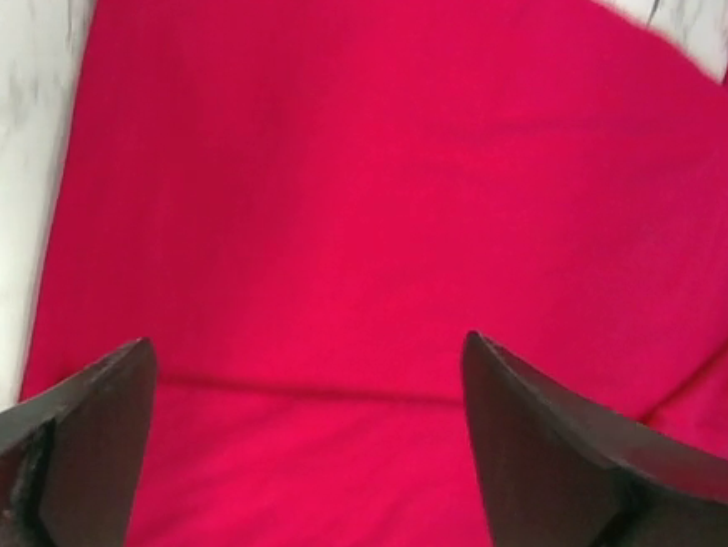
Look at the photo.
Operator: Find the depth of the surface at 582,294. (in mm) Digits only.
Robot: 439
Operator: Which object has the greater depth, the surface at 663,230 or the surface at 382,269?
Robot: surface at 663,230
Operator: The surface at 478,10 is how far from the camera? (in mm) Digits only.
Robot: 350
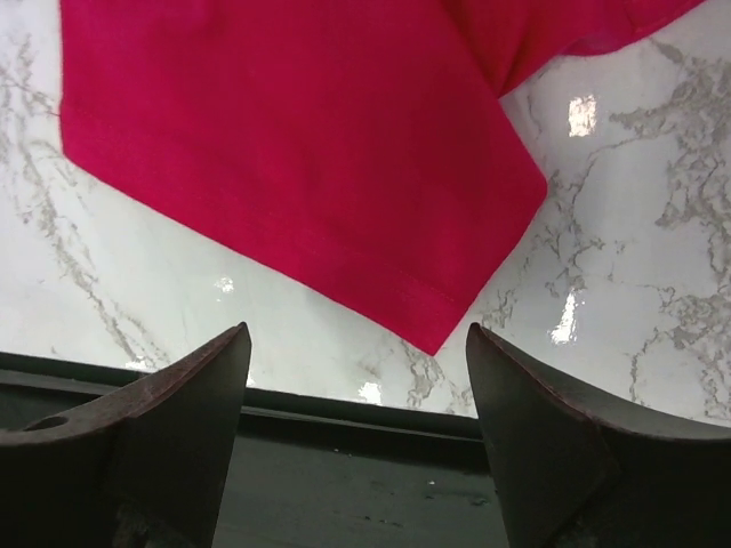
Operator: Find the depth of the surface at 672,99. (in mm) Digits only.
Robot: 119
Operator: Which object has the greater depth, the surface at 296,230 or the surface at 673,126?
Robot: surface at 296,230
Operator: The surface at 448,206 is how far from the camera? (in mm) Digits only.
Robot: 145
